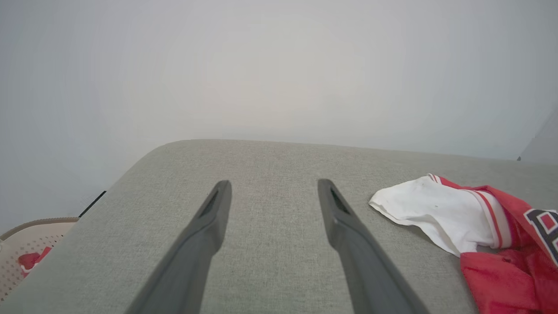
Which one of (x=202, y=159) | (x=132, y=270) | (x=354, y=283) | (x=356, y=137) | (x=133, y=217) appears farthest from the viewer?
(x=356, y=137)

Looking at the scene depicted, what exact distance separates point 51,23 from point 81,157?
0.383m

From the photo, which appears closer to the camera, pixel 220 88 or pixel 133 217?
pixel 133 217

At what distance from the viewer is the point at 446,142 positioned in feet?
1.964

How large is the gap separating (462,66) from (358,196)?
0.454m

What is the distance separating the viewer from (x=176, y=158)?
383 mm

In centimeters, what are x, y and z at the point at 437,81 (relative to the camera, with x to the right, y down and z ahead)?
(37.7, -18.0, 50.3)

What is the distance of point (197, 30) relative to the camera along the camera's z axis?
0.448 metres

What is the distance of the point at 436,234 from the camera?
9.46 inches

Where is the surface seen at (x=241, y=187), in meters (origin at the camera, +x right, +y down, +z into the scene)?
(-0.053, 0.044, 0.312)

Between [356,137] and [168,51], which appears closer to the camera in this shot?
[168,51]

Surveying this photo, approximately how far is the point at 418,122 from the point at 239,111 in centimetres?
47.0

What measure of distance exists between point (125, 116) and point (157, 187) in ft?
1.274

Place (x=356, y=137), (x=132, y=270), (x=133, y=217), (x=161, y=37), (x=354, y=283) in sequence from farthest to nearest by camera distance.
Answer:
(x=356, y=137), (x=161, y=37), (x=133, y=217), (x=132, y=270), (x=354, y=283)

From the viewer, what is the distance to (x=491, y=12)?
41.5 centimetres

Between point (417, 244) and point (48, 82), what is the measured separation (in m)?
0.841

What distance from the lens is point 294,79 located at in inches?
19.95

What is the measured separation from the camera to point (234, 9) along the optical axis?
1.393 feet

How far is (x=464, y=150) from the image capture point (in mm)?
612

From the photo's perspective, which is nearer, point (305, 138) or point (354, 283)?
point (354, 283)

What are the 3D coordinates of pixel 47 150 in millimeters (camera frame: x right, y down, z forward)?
(-659, -19, 581)

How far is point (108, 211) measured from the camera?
0.286 metres

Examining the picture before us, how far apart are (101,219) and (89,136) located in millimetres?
493
